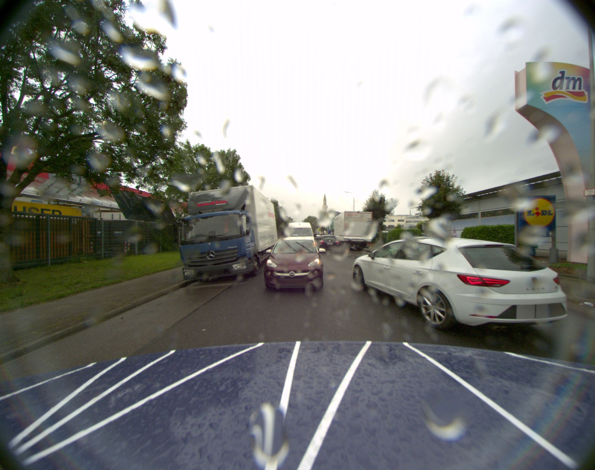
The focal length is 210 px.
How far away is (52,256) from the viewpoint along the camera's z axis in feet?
33.8

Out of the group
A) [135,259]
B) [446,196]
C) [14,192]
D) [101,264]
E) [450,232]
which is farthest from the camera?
[450,232]

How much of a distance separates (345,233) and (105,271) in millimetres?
16372

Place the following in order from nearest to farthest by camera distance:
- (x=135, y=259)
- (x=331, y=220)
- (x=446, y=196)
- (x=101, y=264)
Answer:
1. (x=101, y=264)
2. (x=135, y=259)
3. (x=446, y=196)
4. (x=331, y=220)

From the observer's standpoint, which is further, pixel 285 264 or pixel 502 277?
pixel 285 264

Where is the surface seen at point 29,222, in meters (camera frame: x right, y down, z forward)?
(-12.11, -0.65, 9.42)

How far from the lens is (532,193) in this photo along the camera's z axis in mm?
14755

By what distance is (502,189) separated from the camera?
636 inches

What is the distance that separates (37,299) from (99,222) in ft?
26.5

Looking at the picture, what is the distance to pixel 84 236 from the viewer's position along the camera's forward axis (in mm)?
11495

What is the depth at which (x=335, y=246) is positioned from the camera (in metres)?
17.4

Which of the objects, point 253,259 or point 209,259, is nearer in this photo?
point 209,259

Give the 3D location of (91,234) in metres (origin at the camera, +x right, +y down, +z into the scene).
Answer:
(-11.62, -0.14, 11.75)

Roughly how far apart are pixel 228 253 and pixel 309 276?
281 centimetres

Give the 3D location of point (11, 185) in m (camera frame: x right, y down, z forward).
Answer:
(-8.39, -1.53, 6.11)

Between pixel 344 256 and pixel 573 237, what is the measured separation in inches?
424

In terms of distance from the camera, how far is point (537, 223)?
868cm

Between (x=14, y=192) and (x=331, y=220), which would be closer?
(x=14, y=192)

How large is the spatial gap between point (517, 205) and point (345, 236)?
1154cm

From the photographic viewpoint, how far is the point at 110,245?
47.7ft

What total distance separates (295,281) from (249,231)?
3.34 meters

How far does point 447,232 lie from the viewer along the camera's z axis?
23.6 metres

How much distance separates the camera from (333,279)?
771 cm
